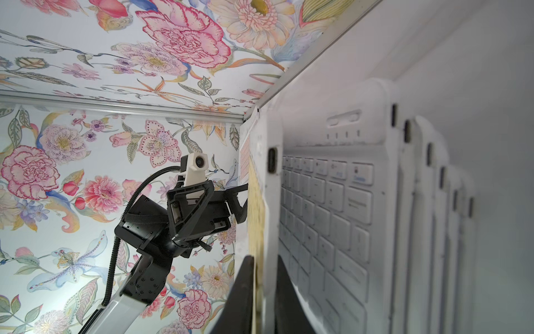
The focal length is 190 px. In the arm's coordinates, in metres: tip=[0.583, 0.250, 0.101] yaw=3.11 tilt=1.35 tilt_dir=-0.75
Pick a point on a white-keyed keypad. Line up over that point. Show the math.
White-keyed keypad: at (323, 208)
Where the gripper would land: (334, 261)
Error right in the picture: about -0.006 m
Error up in the picture: about 0.028 m
Picture right, in the arm's axes = (cos(yaw), sin(yaw)) = (cos(3.11), sin(3.11)) = (-1.000, 0.032)
Picture up, in the arm's axes = (-sin(yaw), cos(yaw)) = (-0.032, -1.000)
Move = error right * picture right + error up * picture up = -0.006 * (-1.000, 0.032) + 0.028 * (-0.032, -1.000) = (0.005, -0.028) m
Target = tip + move = (0.583, 0.250) + (0.005, -0.028) = (0.588, 0.222) m
Length of the move = sqrt(0.005^2 + (-0.028)^2) = 0.028 m
Already lined up (within 0.02 m)? 0.028 >= 0.02, so no
